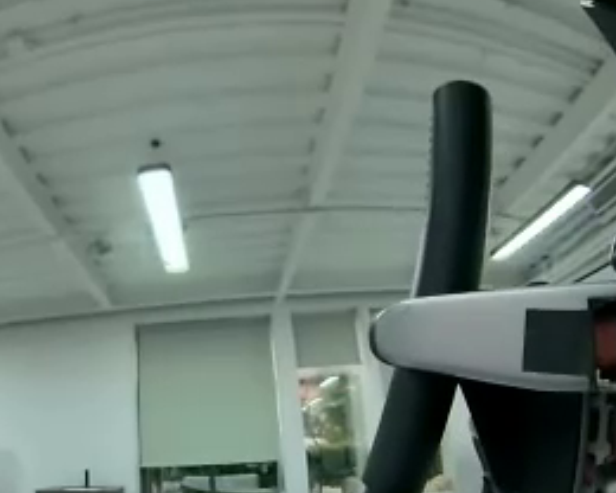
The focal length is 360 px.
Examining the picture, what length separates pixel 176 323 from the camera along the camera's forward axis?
365.1cm

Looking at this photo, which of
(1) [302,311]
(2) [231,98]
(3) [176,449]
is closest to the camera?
(2) [231,98]

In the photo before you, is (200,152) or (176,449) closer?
(200,152)

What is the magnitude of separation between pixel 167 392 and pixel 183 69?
2.900 m

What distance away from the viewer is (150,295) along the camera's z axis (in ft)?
11.427

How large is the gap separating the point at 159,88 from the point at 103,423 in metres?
3.029

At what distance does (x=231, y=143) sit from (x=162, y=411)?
2600mm

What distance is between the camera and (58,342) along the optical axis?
3107mm

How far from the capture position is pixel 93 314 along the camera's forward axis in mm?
3395

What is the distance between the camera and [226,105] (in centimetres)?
203.8

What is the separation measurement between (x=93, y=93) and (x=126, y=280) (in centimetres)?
214.0

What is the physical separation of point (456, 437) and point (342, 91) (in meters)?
3.560

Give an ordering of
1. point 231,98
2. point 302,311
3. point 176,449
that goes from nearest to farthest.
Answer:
point 231,98
point 176,449
point 302,311

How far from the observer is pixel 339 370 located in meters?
3.852

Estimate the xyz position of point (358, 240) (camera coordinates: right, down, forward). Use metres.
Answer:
(0.472, -0.059, 3.603)

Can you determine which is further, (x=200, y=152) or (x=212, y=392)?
(x=212, y=392)

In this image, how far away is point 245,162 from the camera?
2446 mm

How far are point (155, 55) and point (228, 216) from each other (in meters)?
1.262

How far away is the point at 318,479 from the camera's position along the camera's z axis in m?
3.193

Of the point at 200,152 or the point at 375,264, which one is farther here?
the point at 375,264

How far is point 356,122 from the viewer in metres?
2.365

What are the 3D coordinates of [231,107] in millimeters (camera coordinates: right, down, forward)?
(-386, -788, 2060)

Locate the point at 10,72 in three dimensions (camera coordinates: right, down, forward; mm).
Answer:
(-1295, -983, 1381)
